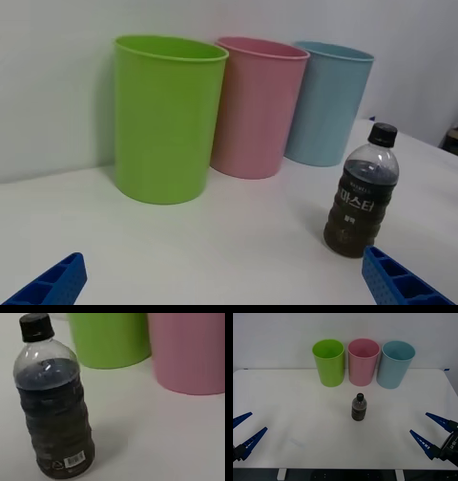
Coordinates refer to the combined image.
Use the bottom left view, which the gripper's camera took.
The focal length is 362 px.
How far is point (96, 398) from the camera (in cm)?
55.4
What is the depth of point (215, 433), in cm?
44.5
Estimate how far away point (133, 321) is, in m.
0.61
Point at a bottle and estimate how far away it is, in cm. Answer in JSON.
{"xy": [56, 399], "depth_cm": 35.8}
